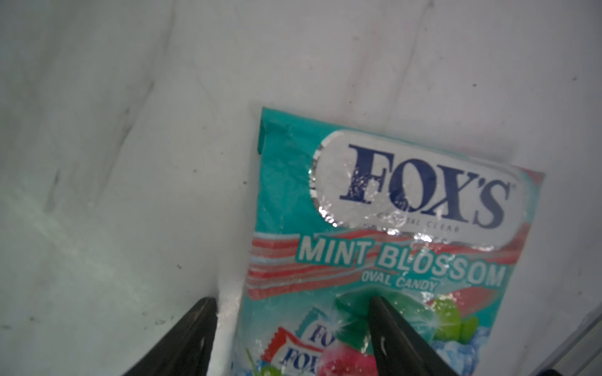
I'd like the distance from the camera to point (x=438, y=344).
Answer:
Around 9.8 cm
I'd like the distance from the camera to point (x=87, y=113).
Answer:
Around 7.5 cm
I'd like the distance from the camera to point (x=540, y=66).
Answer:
Around 10.3 cm
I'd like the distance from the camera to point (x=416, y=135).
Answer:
Around 9.8 cm
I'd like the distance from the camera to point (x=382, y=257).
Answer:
Around 8.8 cm
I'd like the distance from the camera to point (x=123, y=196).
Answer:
Around 8.2 cm
